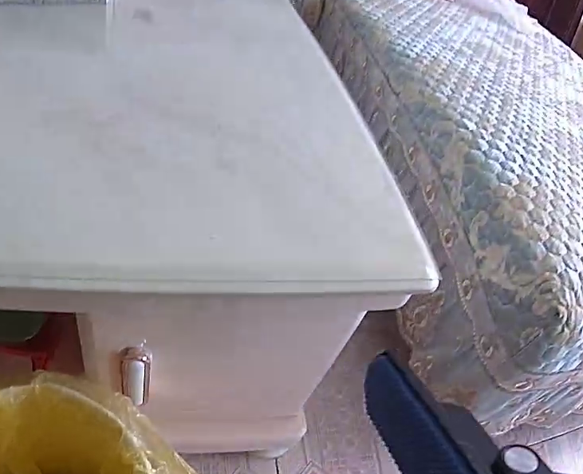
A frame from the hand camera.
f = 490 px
What's the camera depth reading for the surface at (121, 265)? Report lengths in centimeters.
31.6cm.
Report the depth value at the quilted sofa near (529, 158). Report lengths in centimeters.
69.1cm.
closest to cam between the surface at (265, 181) and the surface at (458, 282)?
The surface at (265, 181).
Measure the surface at (121, 265) to the quilted sofa near (529, 158), straight line. Report lengths in centimeters.
63.1cm.
